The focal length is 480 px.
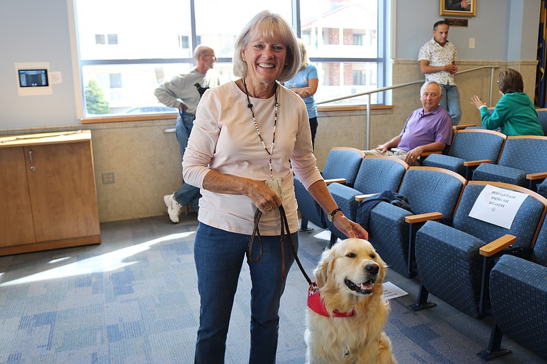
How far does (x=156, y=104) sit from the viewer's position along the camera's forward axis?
535 centimetres

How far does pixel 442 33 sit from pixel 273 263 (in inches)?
206

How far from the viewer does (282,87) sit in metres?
1.74

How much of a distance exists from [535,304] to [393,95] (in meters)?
4.59

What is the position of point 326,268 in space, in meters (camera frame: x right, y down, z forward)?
(0.21, 0.34, 1.90)

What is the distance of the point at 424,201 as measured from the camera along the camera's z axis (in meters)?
3.19

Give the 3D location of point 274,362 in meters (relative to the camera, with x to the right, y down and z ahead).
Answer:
(0.00, 0.69, 1.84)

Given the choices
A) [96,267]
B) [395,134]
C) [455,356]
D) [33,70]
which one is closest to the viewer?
[455,356]

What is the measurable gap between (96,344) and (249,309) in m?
0.89

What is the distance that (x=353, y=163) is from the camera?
4.04 m

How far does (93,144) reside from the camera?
501 cm

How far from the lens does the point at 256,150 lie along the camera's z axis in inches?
63.7

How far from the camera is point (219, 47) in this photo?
5508mm

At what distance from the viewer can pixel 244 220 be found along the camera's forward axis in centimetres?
162

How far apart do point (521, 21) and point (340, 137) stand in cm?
311

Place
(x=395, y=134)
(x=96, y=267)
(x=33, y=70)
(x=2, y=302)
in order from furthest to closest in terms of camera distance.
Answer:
(x=395, y=134) > (x=33, y=70) > (x=96, y=267) > (x=2, y=302)

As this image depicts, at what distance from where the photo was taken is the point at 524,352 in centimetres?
241

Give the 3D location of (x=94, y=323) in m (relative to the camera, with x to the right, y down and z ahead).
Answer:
(-1.05, 0.83, 2.84)

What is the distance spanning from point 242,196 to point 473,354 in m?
1.59

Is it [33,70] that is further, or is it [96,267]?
[33,70]

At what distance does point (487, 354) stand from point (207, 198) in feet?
5.48

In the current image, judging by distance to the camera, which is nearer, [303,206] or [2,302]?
[2,302]

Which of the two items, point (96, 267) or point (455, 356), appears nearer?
point (455, 356)
